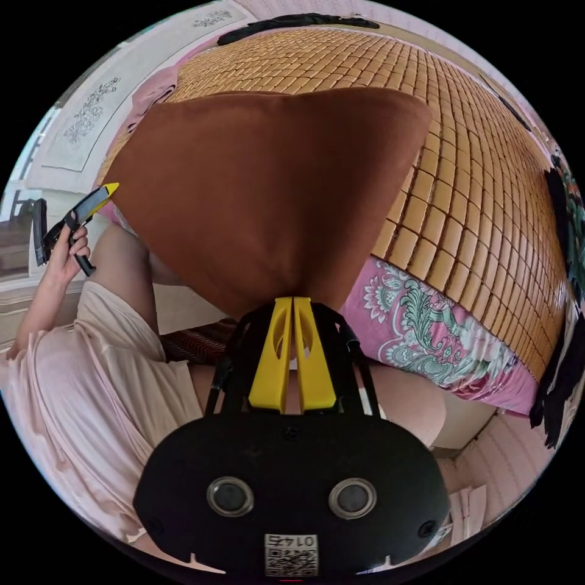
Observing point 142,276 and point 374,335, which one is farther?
point 142,276

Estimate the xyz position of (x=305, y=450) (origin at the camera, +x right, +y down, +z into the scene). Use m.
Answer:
(0.003, 0.045, 0.039)

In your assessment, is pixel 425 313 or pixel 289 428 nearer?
pixel 289 428

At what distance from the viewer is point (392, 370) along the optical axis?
22.1 cm

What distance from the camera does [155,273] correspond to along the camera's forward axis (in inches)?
18.27

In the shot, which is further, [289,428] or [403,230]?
[403,230]

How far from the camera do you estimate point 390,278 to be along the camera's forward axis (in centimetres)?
17.5

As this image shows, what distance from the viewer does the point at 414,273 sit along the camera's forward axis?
0.163 metres

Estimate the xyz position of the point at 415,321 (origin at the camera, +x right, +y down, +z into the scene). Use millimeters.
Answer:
(147, 27, 174)

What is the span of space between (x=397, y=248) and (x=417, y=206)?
0.062 metres

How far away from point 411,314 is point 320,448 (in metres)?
0.190

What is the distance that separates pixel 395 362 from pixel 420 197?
22.4 centimetres

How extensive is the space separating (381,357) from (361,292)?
10.9 cm

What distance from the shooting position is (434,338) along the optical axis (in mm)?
171

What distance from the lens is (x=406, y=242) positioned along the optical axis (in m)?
0.161

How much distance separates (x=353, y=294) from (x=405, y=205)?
0.126 metres

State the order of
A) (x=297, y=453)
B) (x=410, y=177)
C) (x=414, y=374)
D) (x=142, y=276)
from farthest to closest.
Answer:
(x=142, y=276) → (x=414, y=374) → (x=410, y=177) → (x=297, y=453)

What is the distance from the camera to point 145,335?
0.966ft

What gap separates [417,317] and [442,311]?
1.39 inches

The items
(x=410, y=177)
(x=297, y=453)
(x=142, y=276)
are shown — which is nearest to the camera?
(x=297, y=453)

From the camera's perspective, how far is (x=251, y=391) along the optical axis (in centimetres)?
6.2

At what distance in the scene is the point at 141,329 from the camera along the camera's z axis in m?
0.294

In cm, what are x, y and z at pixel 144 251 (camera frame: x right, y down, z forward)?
(-46.4, -14.6, 39.9)
